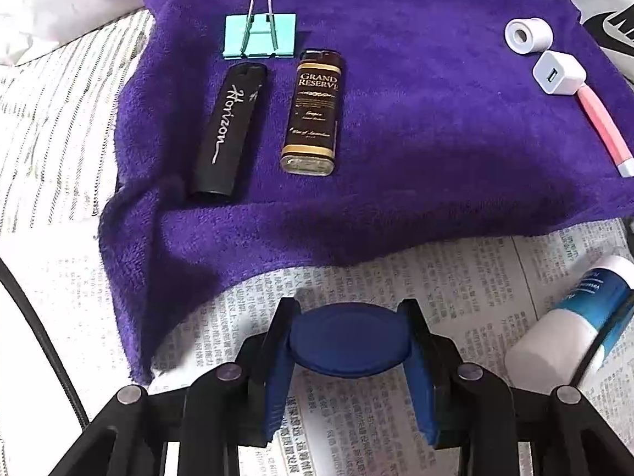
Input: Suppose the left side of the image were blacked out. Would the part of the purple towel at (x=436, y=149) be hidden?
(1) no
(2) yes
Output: 1
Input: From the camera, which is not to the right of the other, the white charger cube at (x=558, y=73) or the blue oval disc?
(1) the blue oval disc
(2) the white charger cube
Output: 1
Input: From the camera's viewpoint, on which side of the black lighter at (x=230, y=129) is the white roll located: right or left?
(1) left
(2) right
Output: 2
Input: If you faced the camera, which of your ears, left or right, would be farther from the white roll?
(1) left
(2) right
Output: 2
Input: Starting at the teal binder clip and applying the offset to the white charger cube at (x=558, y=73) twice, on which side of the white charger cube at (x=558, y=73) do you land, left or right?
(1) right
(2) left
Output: 1
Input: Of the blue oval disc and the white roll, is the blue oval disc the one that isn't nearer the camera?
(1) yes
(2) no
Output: 2
